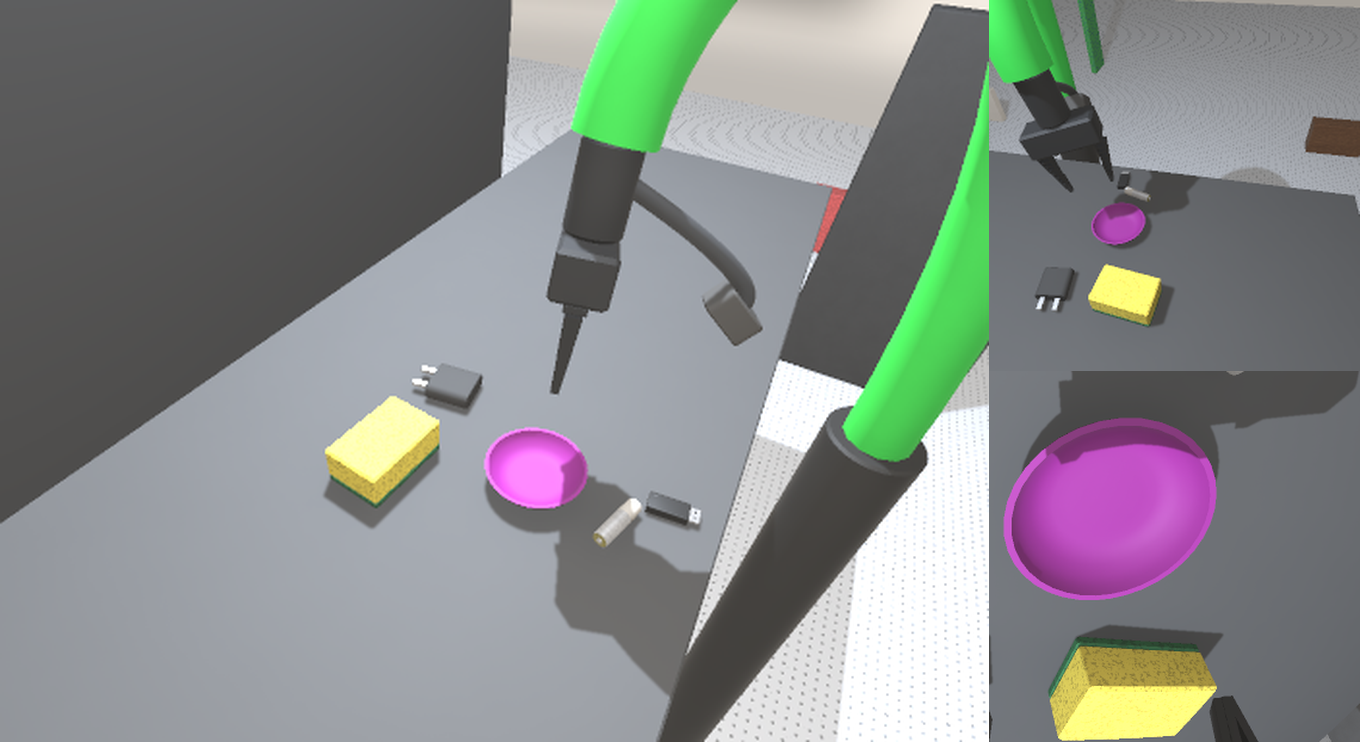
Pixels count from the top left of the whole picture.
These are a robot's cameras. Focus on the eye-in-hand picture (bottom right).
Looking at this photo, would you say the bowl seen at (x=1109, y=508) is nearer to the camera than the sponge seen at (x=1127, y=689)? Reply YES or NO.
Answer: YES
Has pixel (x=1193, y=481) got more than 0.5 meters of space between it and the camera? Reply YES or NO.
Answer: NO
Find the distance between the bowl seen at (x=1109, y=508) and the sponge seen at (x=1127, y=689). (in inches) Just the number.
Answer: 3.9
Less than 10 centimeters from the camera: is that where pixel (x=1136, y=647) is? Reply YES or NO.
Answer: NO
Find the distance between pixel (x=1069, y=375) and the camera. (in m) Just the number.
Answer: 0.160
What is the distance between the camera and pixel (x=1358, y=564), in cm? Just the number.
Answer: 31.5
